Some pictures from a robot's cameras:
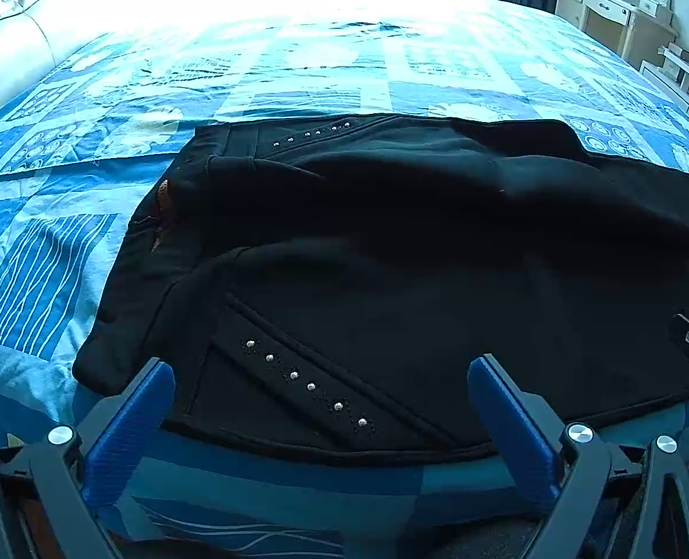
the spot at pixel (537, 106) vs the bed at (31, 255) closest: The bed at (31, 255).
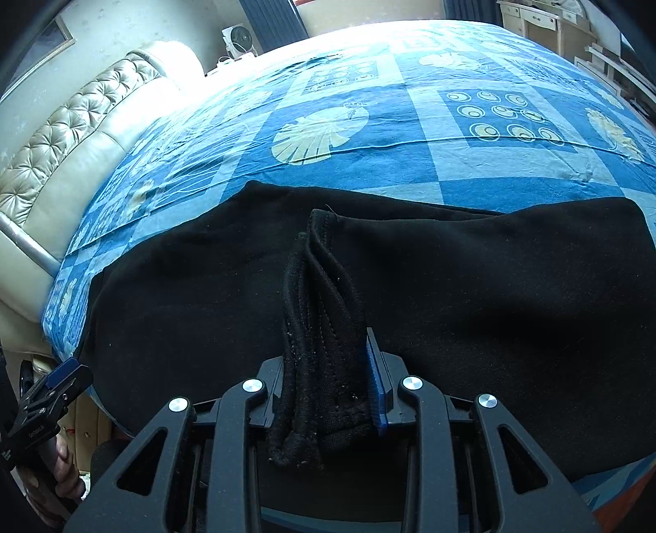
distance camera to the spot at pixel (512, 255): 4.2 in.
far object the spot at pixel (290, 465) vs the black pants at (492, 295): The black pants at (492, 295).
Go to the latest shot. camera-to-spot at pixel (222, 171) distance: 11.6 in.
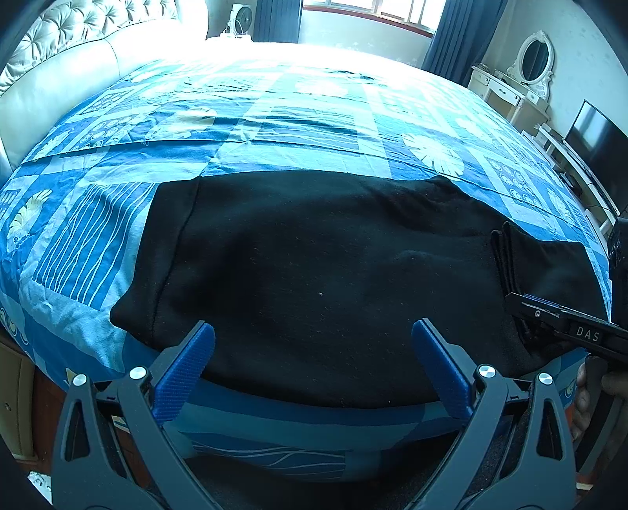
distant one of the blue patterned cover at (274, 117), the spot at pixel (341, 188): The blue patterned cover at (274, 117).
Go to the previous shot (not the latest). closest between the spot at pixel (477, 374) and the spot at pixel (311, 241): The spot at pixel (477, 374).
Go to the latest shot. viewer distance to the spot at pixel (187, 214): 7.0 in.
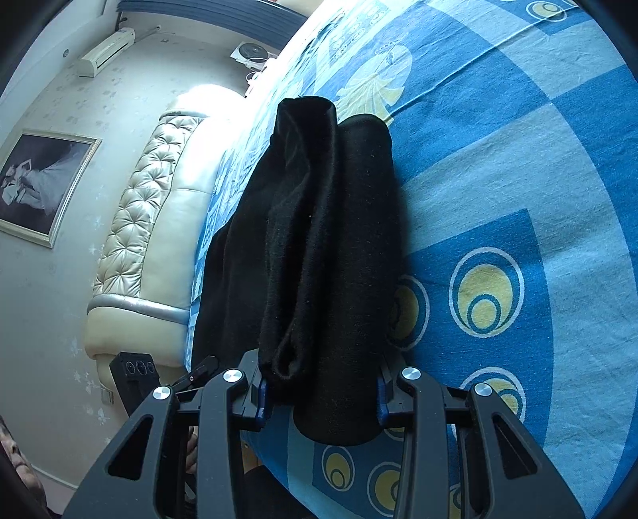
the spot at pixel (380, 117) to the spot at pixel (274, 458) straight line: 12.4 in.
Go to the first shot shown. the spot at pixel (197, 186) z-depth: 10.3 in.
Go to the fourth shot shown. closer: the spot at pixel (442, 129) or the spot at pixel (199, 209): The spot at pixel (442, 129).
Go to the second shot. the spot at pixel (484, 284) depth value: 4.1 in.
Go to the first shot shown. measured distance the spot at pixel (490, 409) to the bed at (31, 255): 15.6 in.
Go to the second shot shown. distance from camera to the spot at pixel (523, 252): 4.1 in.
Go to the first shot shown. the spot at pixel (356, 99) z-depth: 16.3 in.
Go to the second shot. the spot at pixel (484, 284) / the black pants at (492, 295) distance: 0.3 in.
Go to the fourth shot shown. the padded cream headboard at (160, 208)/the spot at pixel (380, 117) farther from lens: The padded cream headboard at (160, 208).
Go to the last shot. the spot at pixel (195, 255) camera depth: 41.1 in.
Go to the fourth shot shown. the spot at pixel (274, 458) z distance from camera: 7.1 in.
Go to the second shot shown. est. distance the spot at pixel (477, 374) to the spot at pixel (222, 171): 13.6 in.
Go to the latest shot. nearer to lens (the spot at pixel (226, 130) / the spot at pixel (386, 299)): The spot at pixel (386, 299).
